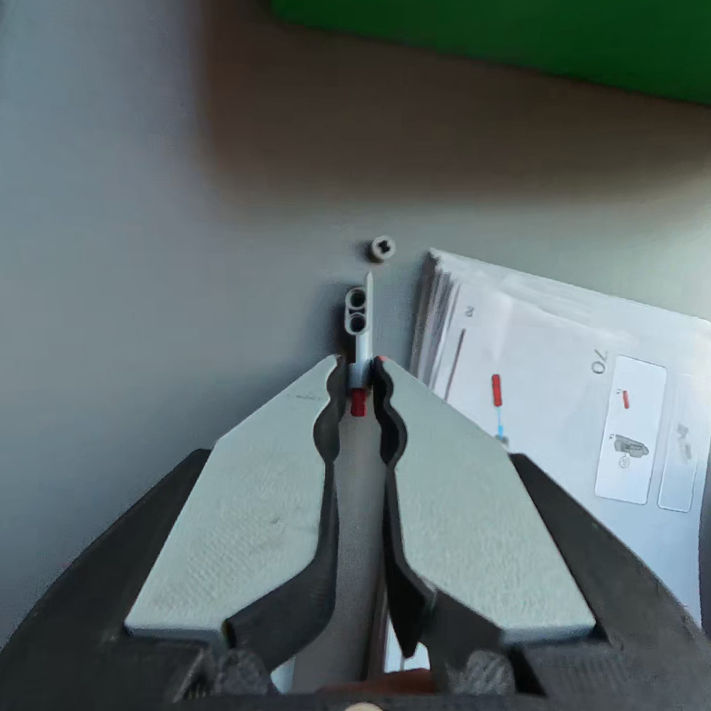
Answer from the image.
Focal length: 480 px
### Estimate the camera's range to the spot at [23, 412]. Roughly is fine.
approximately 5 inches

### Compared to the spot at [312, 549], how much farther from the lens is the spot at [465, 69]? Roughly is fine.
approximately 4 inches

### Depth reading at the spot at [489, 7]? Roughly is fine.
approximately 6 inches

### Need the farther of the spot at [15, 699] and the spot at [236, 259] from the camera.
the spot at [236, 259]

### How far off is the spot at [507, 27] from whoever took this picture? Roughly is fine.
approximately 6 inches

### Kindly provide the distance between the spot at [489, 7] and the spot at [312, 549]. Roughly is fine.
approximately 6 inches

